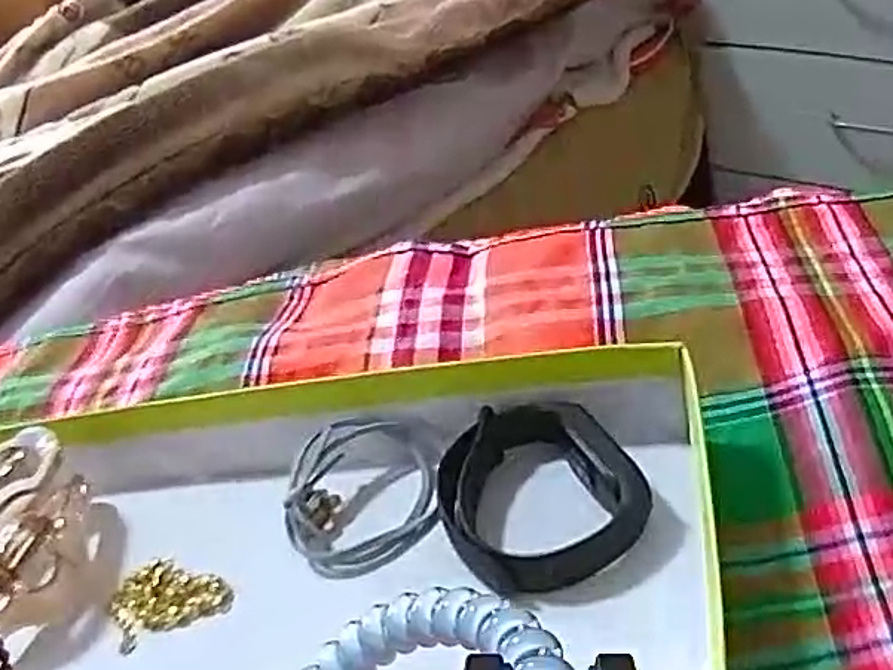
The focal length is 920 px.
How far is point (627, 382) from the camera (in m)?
0.270
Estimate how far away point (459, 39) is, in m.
0.672
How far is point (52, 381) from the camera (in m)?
0.377
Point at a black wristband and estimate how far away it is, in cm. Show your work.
Position in the image: (565, 427)
Edge pixels: (465, 562), (605, 431)
Apparent size = sqrt((605 - 465)^2 + (562 - 431)^2) = 192 px
True size: about 5.5 cm
Distance from the camera = focal length * true size / apparent size = 920 * 5.5 / 192 = 26.4 cm
